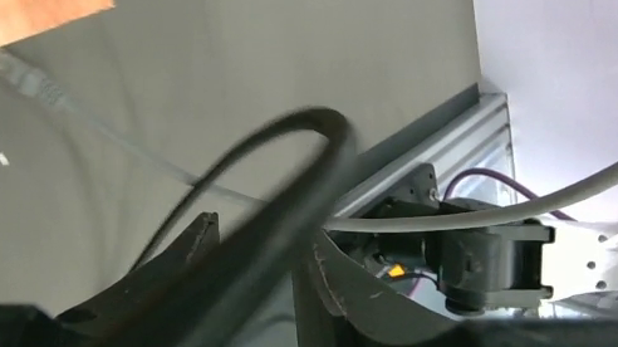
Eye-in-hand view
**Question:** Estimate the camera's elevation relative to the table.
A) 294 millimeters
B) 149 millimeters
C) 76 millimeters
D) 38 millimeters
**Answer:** A

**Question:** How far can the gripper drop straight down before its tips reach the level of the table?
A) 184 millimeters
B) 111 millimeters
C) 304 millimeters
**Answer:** A

